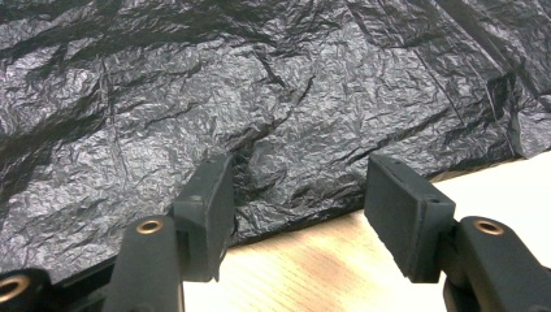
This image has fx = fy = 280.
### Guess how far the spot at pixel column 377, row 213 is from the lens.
approx. 9.1 cm

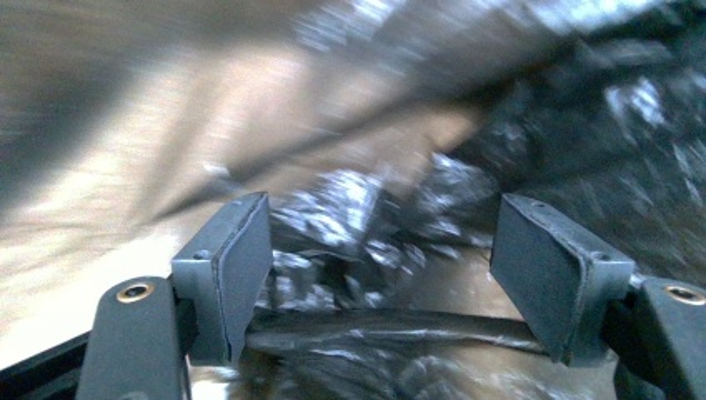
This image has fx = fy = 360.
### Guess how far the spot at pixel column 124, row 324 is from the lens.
approx. 5.8 cm

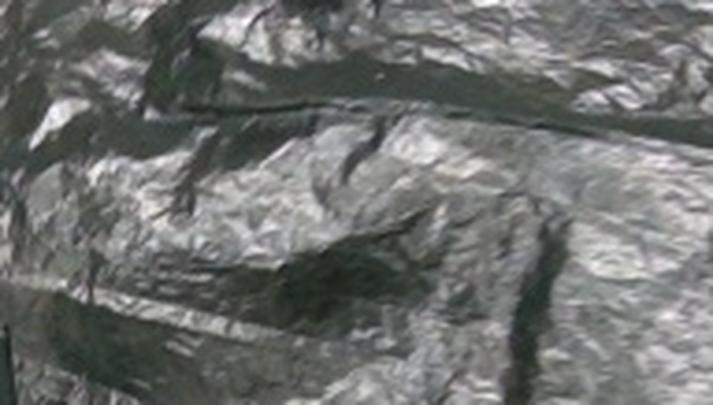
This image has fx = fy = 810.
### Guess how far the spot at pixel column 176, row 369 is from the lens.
approx. 16.2 cm

